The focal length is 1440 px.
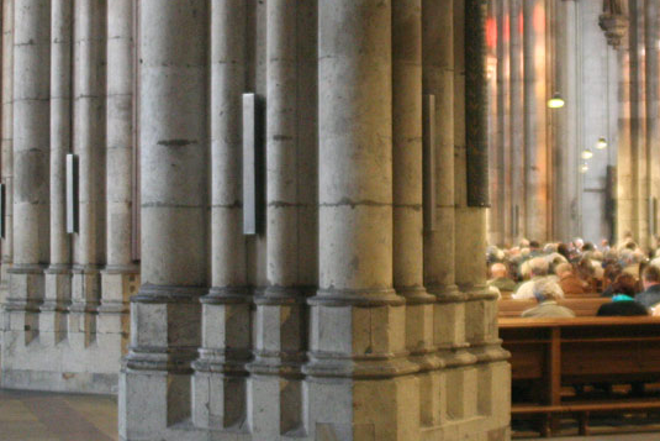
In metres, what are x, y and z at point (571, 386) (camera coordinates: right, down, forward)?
(2.10, 1.44, 12.52)

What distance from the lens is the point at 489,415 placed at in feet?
28.1

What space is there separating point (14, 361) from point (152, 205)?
6368 millimetres

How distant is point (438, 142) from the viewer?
8.49 meters

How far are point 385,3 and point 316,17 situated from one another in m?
0.46

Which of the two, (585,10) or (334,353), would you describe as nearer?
(334,353)

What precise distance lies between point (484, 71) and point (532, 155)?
25.3 m

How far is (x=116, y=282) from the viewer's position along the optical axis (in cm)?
1364

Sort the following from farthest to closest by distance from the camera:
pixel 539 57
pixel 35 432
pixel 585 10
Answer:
pixel 585 10 > pixel 539 57 > pixel 35 432

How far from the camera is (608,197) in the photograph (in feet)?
190

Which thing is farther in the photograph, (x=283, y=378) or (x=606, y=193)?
(x=606, y=193)

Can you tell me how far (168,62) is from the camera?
8.47 meters

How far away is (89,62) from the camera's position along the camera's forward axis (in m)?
14.1

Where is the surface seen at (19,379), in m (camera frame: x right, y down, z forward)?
(-3.06, 1.56, 14.24)

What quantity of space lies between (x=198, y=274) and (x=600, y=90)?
51.5 meters

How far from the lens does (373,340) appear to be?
7.86 m

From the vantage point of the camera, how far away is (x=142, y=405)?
8.23 m

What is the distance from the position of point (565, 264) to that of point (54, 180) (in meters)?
5.55

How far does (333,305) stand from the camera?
7892 millimetres

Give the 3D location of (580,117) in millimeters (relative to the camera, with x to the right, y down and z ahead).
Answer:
(10156, -4150, 58003)

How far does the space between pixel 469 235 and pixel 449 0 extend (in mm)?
1430

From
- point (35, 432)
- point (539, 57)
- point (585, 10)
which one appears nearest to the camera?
point (35, 432)

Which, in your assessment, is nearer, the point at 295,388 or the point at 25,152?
the point at 295,388
